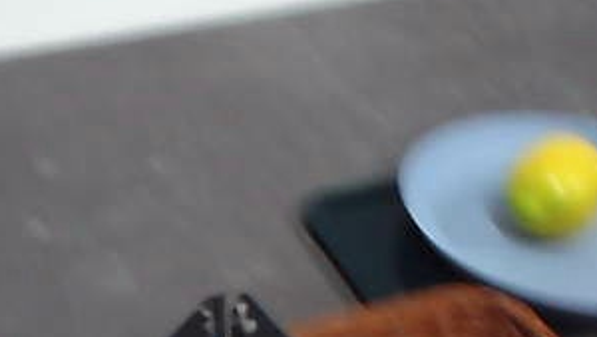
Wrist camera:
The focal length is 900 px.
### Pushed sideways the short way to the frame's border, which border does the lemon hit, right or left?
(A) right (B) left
(A) right

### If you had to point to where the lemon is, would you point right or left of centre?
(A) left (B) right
(B) right

